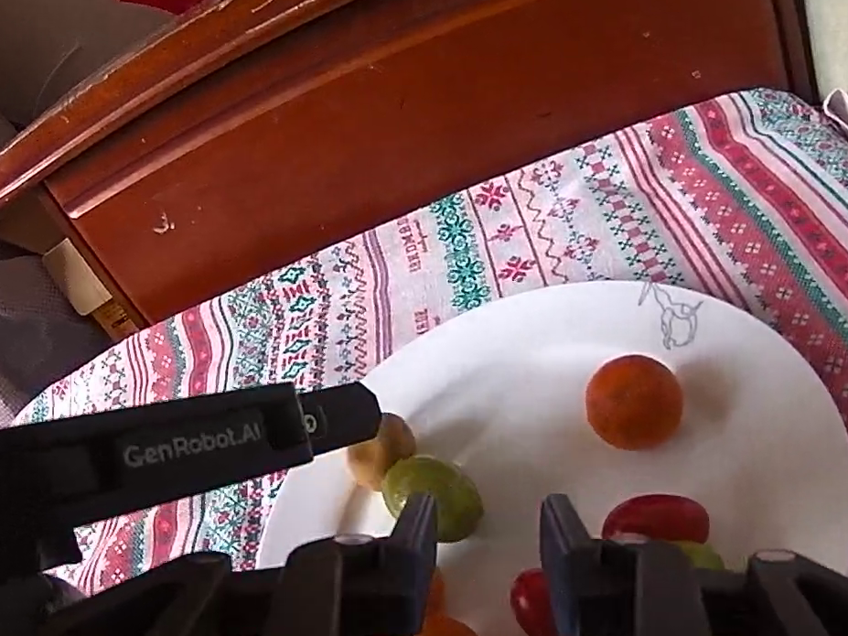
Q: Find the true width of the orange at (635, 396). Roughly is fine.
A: approx. 31 mm
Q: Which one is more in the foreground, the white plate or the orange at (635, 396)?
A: the orange
